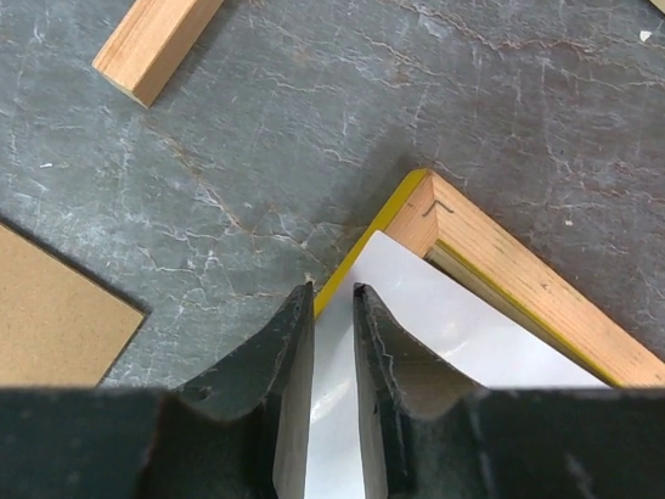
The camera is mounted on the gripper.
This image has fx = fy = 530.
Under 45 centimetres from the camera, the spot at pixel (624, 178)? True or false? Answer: True
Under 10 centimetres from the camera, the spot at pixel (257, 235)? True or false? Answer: False
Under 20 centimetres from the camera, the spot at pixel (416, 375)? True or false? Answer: True
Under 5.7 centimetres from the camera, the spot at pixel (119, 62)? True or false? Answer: False
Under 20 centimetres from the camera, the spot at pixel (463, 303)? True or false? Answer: True
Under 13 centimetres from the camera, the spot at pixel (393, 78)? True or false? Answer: False
